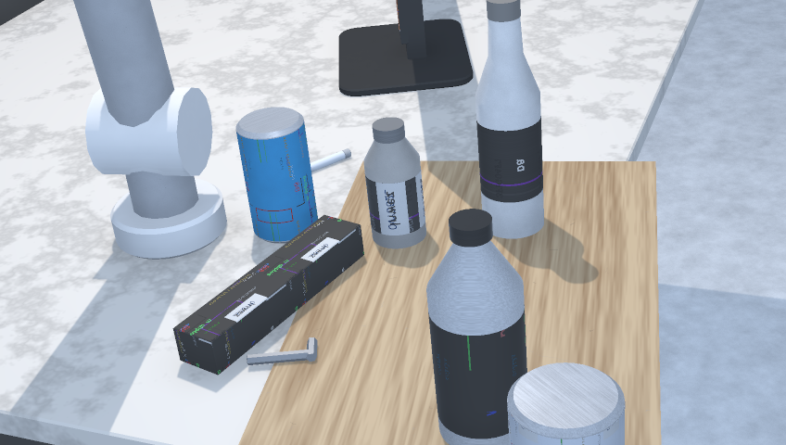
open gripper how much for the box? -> 2.1 inches
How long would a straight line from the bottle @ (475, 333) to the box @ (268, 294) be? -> 10.4 inches
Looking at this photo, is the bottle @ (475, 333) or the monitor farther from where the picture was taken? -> The monitor
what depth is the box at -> 39.7 inches
